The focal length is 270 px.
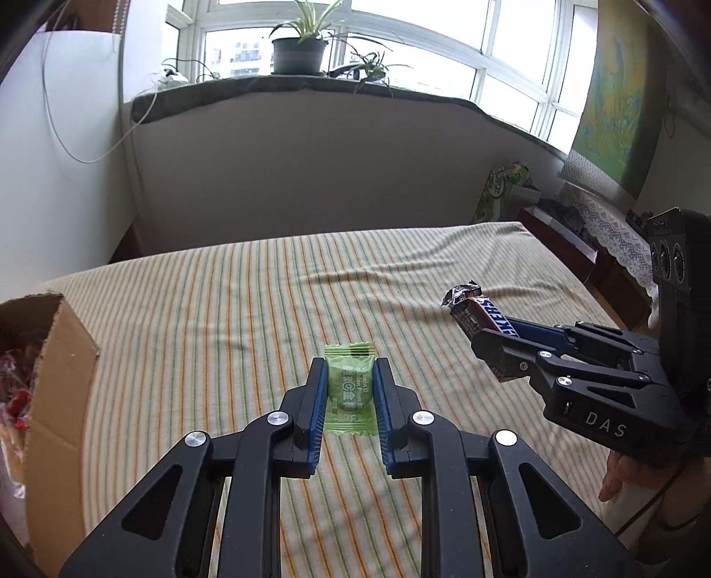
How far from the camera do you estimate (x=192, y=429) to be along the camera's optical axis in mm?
140

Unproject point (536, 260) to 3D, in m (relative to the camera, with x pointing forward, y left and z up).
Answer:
(0.344, -0.282, 0.054)

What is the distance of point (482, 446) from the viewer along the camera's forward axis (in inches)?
2.61

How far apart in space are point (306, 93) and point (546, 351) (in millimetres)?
653

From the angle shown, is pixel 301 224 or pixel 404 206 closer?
pixel 301 224

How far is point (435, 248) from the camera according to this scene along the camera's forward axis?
1.056ft

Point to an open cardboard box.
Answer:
[49, 356]

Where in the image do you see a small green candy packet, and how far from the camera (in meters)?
[348, 394], 0.113 meters

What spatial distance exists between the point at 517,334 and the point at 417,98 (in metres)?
0.68

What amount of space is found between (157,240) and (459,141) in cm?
92.8

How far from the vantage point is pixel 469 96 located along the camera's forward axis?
1.25 metres

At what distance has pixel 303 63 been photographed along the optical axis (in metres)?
0.49

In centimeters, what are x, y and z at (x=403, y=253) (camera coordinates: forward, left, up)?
(30.7, -6.1, 4.9)

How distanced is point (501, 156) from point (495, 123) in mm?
130

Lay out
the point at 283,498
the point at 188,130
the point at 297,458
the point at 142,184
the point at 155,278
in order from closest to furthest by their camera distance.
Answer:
the point at 297,458 → the point at 283,498 → the point at 155,278 → the point at 188,130 → the point at 142,184

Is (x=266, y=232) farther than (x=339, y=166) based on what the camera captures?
Yes

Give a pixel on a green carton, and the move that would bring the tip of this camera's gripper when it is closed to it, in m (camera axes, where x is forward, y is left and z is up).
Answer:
[502,189], offset (0.634, -0.509, 0.391)

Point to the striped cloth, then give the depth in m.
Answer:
[222,320], 0.207 m

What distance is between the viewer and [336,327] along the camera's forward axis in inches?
8.65

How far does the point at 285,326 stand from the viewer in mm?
214

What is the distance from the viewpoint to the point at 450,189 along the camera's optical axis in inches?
31.48
